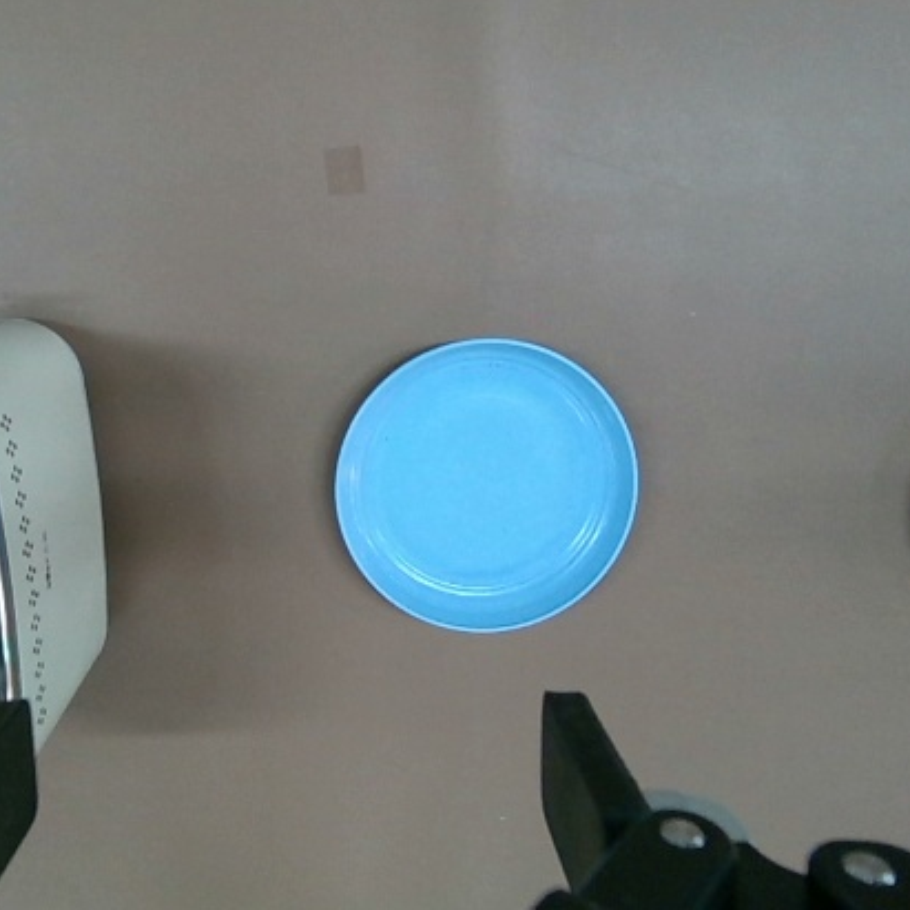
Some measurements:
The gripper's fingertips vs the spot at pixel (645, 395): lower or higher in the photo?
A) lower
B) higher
A)
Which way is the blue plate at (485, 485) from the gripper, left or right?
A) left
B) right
B)
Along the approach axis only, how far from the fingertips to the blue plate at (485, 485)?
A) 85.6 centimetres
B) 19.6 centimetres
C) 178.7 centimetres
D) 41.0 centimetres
D)
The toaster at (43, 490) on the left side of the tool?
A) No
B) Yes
B)
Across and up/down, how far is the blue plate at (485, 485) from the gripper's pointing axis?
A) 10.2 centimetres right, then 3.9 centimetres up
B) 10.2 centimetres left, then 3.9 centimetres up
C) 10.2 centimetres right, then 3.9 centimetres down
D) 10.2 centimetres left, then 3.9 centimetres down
C)
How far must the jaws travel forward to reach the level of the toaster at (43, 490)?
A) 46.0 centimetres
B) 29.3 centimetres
B)
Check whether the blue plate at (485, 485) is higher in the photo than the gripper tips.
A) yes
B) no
A)
